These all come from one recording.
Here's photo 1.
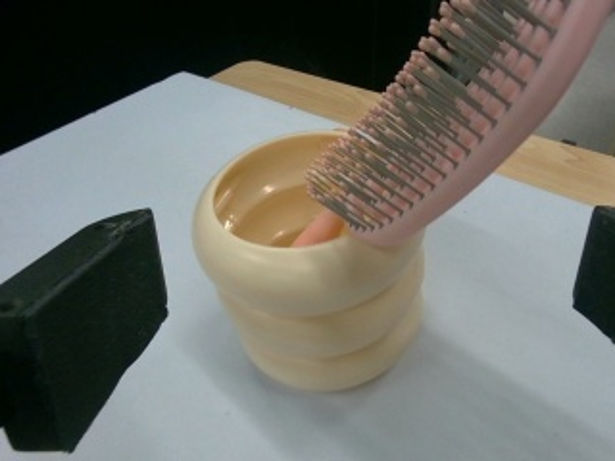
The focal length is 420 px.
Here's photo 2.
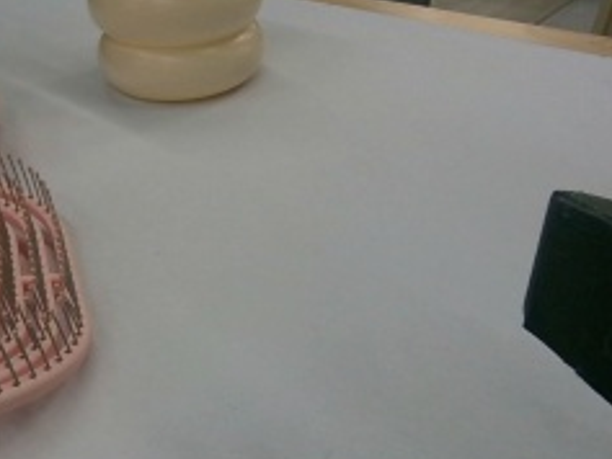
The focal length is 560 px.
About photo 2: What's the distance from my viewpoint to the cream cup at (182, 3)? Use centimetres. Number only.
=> 28.3
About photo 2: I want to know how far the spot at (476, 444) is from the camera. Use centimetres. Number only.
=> 15.7
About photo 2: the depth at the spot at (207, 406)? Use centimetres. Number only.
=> 16.0
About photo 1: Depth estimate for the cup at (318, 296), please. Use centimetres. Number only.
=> 15.5
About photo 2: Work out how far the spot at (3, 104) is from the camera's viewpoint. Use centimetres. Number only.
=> 31.4
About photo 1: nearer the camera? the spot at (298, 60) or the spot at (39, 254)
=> spot at (39, 254)
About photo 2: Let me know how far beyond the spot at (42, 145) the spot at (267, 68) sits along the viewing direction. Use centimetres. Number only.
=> 8.9
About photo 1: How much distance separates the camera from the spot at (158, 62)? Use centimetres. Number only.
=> 111.2
